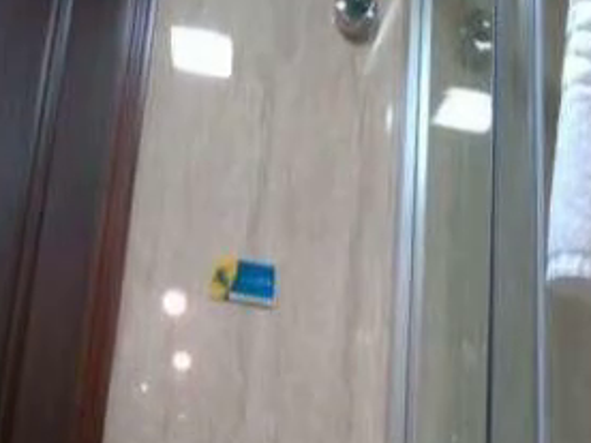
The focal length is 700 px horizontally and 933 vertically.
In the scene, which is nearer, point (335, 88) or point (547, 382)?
point (547, 382)

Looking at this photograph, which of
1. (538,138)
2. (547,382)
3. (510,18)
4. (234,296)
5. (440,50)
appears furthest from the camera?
(440,50)

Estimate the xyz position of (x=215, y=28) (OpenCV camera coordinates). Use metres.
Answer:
(-0.163, -0.284, 1.421)

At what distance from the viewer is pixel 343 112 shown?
1.429 metres

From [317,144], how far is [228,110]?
0.601ft

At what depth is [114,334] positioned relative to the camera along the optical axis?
1.222 meters

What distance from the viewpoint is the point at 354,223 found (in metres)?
1.373

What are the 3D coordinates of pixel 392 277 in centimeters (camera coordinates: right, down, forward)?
(18.6, 8.2, 135.9)

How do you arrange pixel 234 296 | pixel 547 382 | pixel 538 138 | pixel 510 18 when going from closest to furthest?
1. pixel 547 382
2. pixel 538 138
3. pixel 510 18
4. pixel 234 296

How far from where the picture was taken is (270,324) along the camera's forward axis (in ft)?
4.225

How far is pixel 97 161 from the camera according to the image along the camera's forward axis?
1412 millimetres

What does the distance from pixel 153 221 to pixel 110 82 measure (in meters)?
0.294

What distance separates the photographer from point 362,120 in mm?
1432

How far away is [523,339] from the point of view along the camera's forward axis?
2.999 ft

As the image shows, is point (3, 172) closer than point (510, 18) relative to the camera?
No

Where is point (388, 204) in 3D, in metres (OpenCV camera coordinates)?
(0.181, -0.024, 1.396)

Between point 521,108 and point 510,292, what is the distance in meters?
0.207

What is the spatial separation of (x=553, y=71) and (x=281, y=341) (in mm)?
582

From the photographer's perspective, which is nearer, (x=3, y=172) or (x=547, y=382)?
(x=547, y=382)

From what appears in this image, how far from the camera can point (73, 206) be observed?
138.2cm

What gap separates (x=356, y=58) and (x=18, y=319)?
0.774 m

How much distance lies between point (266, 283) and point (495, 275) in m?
0.459

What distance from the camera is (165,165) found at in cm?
133.3
